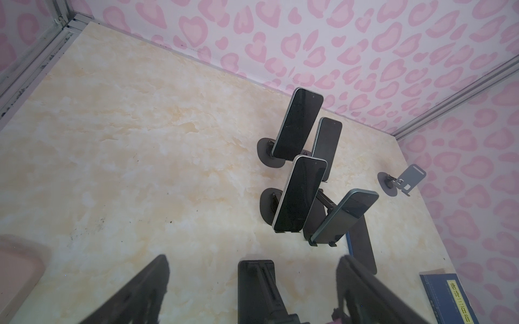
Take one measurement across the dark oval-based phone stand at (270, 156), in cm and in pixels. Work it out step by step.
Physical size ≈ 8.3 cm
Edge pixels: (261, 138), (276, 168)
Apparent size = √((276 - 261)² + (168 - 138)²) = 34 px
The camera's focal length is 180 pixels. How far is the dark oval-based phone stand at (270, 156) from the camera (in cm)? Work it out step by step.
Depth = focal length · physical size / apparent size = 180 · 8.3 / 34 = 43.9 cm
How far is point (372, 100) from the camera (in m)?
0.68
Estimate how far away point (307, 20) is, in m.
0.47
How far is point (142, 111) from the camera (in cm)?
38.3
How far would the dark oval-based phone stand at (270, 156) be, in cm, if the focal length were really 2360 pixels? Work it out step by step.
Depth = focal length · physical size / apparent size = 2360 · 8.3 / 34 = 576.1 cm
